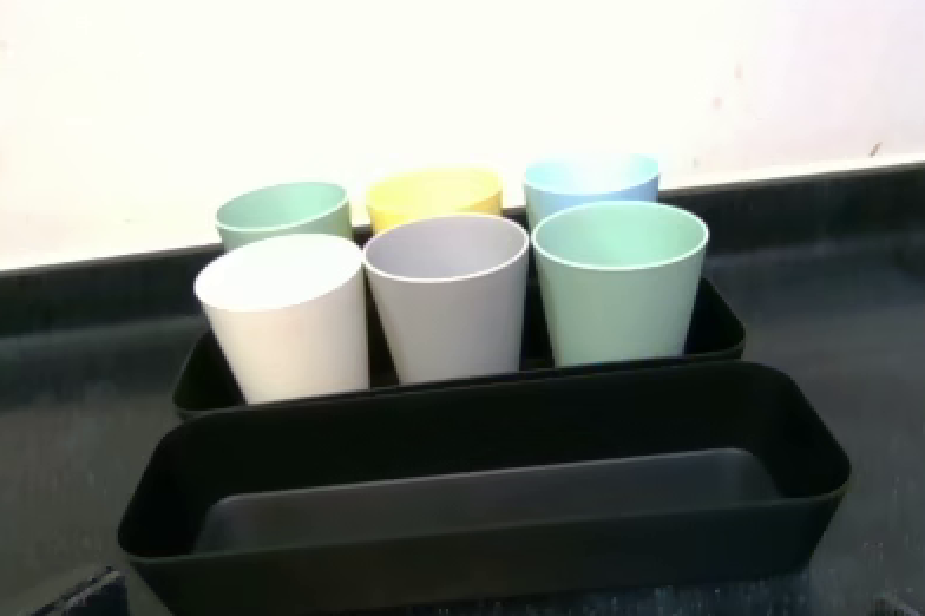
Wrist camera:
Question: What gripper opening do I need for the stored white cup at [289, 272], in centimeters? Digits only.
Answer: 6.4

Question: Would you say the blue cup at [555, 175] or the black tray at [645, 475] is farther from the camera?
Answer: blue cup

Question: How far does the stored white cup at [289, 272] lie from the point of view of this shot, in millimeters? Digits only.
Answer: 357

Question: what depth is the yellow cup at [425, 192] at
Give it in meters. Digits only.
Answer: 0.411

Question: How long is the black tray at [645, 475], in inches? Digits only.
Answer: 10.3

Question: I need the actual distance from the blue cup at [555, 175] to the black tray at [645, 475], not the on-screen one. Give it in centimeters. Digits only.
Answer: 17.8

